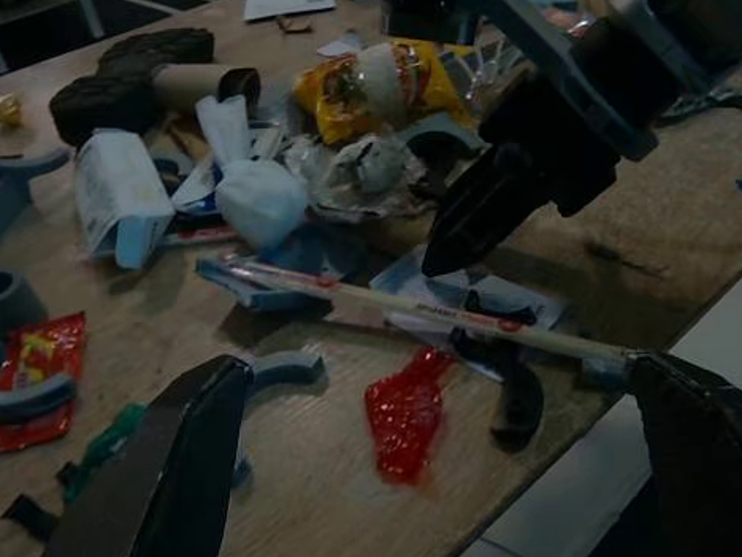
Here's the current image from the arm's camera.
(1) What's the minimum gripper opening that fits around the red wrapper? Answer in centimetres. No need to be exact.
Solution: 3 cm
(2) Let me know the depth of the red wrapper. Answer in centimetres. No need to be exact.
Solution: 27 cm
